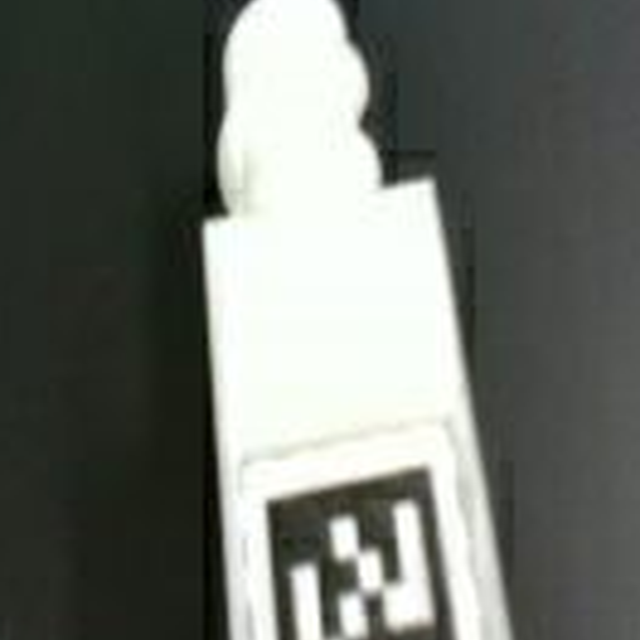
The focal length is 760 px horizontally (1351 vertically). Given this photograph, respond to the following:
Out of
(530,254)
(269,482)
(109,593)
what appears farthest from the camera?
(530,254)

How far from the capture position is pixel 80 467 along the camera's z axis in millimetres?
120

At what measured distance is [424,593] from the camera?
0.088 m

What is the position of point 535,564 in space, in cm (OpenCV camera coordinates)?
(3.3, 2.1, 12.1)

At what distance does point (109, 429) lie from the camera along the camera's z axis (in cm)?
12.2

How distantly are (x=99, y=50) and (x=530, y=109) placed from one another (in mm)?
81

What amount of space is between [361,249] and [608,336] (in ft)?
0.180

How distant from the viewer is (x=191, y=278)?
130mm

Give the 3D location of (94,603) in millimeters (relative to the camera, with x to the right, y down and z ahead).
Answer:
(-34, 24, 115)

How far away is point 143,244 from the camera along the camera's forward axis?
131 mm

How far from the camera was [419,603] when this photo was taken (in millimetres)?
88

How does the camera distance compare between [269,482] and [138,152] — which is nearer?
[269,482]

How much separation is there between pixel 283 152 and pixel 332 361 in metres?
0.024

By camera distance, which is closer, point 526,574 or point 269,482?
point 269,482

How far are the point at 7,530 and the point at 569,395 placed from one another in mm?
91

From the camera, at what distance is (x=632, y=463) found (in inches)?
4.98

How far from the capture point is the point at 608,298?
0.441ft

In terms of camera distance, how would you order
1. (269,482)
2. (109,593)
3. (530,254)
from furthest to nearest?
(530,254), (109,593), (269,482)

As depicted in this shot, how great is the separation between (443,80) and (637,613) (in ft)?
0.203

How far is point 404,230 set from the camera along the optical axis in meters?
0.101

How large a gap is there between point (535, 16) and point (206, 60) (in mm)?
64

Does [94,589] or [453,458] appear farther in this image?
[94,589]

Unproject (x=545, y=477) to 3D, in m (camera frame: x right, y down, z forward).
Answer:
(0.036, 0.014, 0.125)
